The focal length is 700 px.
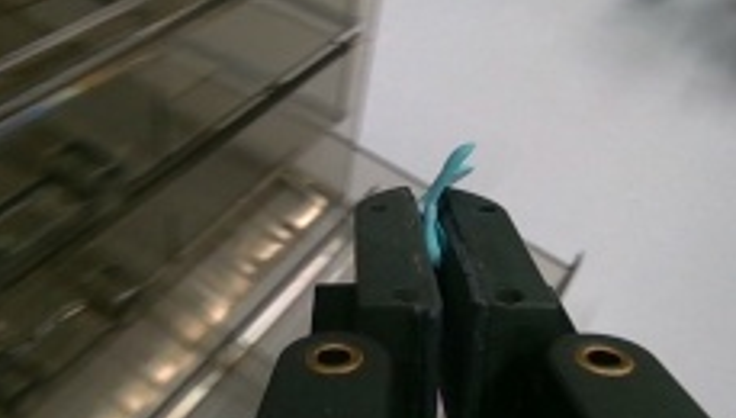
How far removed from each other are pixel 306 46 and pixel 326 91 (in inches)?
0.90

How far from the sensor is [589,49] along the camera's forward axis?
35.4cm

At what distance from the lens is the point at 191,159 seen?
0.15 metres

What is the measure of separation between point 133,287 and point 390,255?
0.08 m

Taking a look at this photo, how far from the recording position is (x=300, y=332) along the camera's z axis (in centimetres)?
20.9

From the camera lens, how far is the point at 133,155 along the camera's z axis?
0.442 ft

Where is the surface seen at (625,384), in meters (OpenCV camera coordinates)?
(0.025, 0.017, 0.067)

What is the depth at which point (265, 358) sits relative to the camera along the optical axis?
20.1 cm

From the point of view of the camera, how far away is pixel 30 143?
11.2 centimetres

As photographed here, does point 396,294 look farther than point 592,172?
No

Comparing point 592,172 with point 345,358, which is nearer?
point 345,358

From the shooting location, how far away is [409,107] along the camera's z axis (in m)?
0.30

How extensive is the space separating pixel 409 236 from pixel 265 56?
85 millimetres

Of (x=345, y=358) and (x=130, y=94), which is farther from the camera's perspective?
(x=130, y=94)

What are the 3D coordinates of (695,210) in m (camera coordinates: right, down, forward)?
(0.130, 0.001, 0.277)

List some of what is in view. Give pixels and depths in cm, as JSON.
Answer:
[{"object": "organiser box", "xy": [4, 139], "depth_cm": 10.5}]

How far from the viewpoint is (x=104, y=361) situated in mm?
193

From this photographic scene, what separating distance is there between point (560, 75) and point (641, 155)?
0.06 metres
